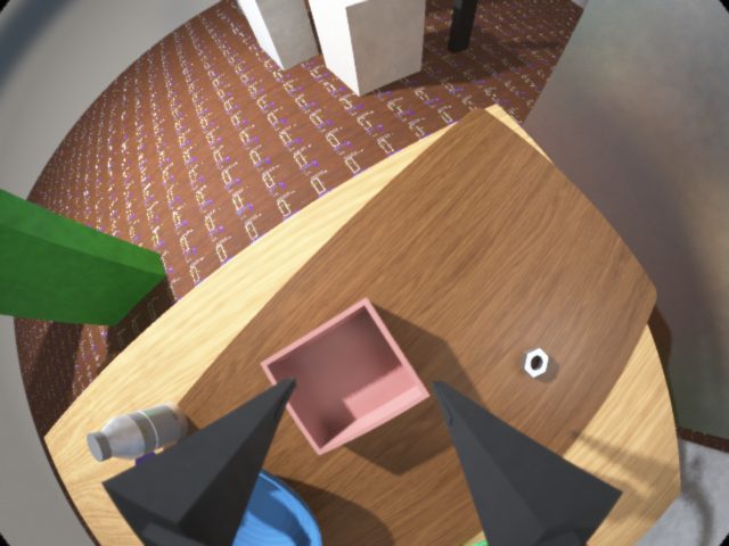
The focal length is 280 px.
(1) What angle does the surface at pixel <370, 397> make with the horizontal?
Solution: 0 deg
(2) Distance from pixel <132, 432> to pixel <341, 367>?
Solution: 23 cm
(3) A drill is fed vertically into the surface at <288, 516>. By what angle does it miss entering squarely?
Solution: 3 deg
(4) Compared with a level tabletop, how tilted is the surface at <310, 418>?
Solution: 89 deg
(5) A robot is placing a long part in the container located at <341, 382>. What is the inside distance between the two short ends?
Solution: 10 cm
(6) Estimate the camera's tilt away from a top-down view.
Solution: 12 deg
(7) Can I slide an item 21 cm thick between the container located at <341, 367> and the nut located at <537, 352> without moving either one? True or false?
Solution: False
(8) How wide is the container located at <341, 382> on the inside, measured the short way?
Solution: 9 cm
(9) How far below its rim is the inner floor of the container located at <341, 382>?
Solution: 4 cm
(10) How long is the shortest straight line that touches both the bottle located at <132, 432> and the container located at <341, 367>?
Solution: 16 cm
